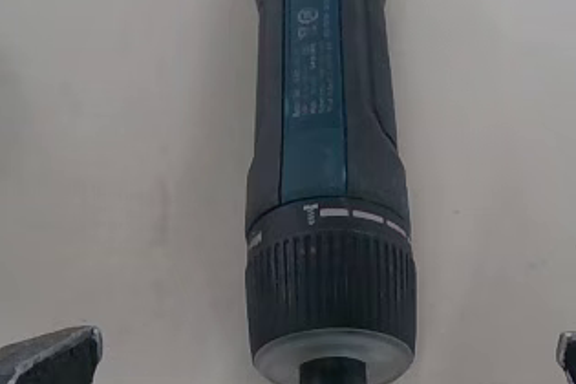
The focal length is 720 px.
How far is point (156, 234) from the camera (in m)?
0.178
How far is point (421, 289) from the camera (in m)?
0.180
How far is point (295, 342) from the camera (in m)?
0.147
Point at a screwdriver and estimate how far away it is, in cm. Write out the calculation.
Position in the image: (328, 214)
Opposite edges: (245, 276), (414, 266)
Size in pixels = √((414 − 245)² + (276 − 266)²) = 169 px
Real size ≈ 3.8 cm
Depth = focal length × real size ÷ size in pixels = 720 × 3.8 ÷ 169 = 16.2 cm
